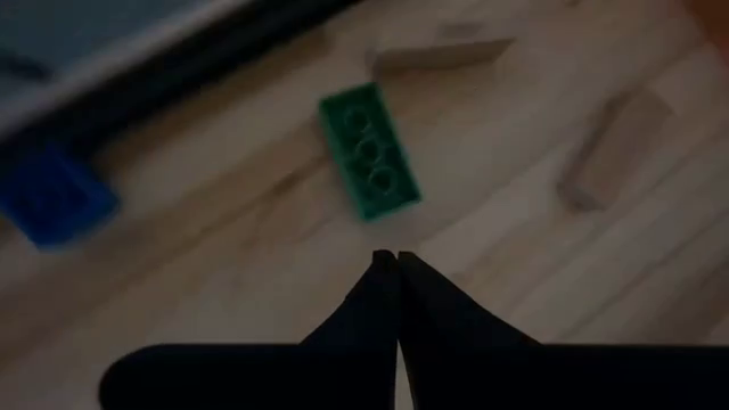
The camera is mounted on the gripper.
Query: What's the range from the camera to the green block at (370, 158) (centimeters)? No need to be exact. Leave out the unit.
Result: 18
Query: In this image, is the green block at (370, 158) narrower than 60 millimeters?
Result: Yep.
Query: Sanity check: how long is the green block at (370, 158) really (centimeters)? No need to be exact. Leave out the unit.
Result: 6
